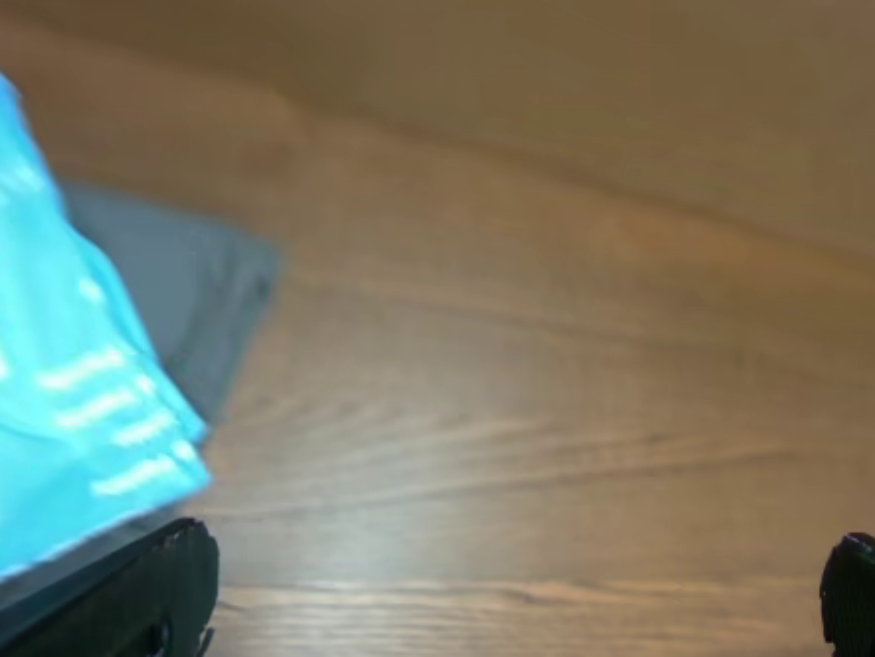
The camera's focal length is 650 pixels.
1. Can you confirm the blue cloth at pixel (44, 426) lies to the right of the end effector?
no
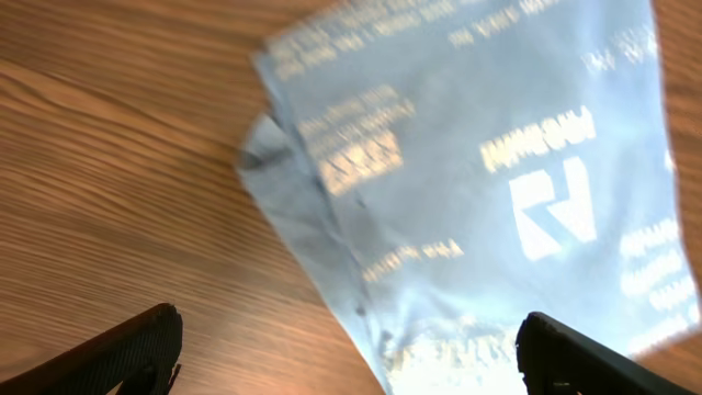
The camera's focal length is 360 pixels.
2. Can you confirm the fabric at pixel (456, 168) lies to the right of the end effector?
yes
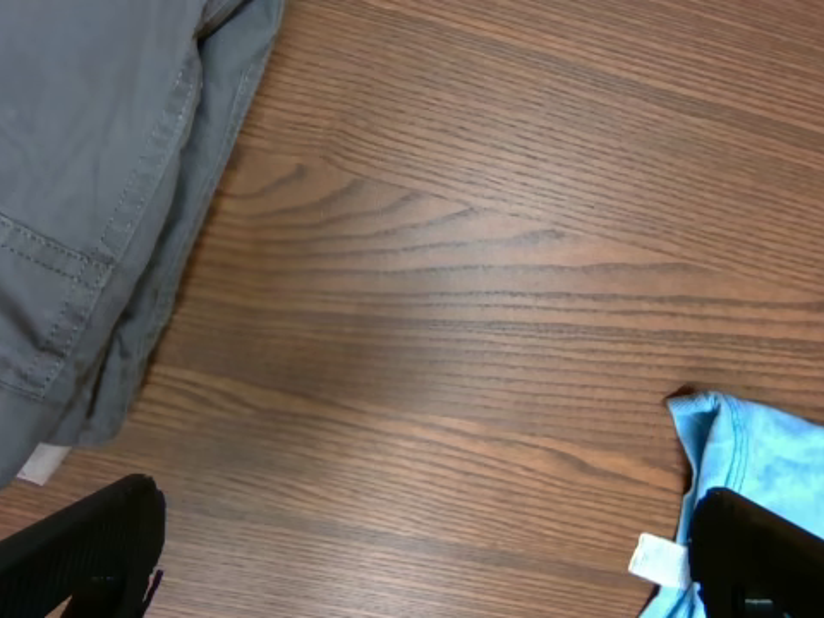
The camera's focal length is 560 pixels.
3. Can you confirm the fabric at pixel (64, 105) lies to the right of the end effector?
no
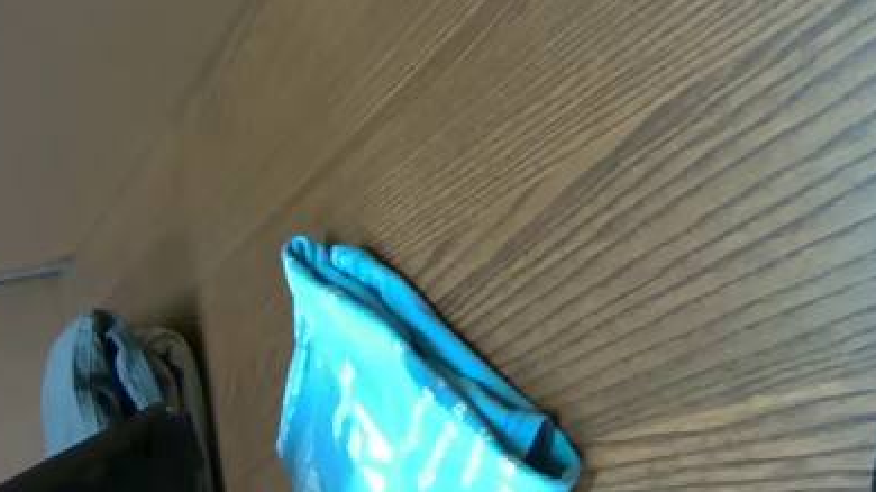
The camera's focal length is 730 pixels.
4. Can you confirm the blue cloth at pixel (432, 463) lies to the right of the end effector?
no
